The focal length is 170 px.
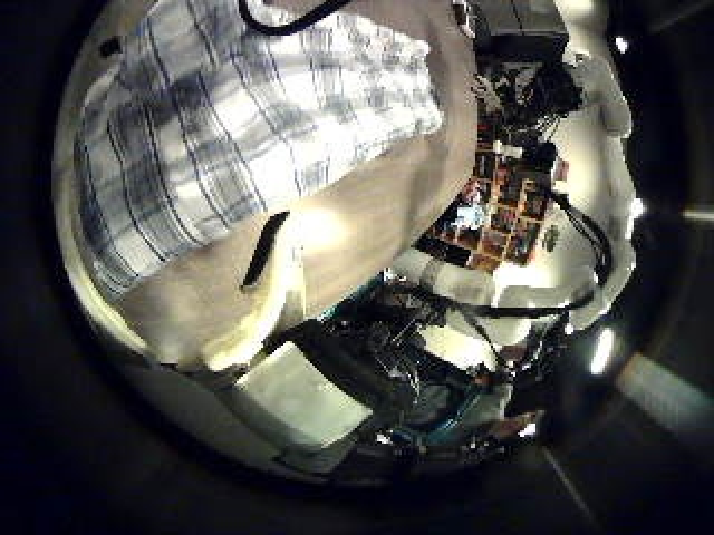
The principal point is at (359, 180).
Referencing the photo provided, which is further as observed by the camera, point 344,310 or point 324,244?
point 344,310

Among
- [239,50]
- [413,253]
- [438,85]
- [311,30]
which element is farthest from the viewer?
[413,253]

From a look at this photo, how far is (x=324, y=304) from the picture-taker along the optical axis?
240mm

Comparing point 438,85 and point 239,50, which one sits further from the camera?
point 438,85

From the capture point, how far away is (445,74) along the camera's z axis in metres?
0.387

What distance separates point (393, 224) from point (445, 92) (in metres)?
0.372

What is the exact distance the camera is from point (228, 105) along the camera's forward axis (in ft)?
0.332

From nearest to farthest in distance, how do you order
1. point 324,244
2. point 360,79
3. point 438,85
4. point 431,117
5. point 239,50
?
1. point 239,50
2. point 360,79
3. point 324,244
4. point 431,117
5. point 438,85

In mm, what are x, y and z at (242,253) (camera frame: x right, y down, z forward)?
(-125, 77, 147)

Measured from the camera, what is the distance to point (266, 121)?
0.117m

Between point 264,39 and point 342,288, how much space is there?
0.353m

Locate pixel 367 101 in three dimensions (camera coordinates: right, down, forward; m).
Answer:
(0.009, -0.095, 0.192)

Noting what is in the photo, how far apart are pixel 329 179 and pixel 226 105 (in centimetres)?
11.3

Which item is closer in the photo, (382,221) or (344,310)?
(382,221)

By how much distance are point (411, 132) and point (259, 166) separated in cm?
19.9

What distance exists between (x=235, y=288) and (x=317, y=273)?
0.114 m

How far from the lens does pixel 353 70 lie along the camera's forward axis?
175 mm

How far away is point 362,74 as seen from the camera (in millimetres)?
185

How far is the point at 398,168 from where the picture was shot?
302 millimetres

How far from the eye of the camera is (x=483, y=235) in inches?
76.39

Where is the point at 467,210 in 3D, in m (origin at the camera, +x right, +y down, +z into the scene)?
(1.013, 0.285, 1.409)

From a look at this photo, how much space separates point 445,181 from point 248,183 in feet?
1.649

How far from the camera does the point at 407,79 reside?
0.808 ft
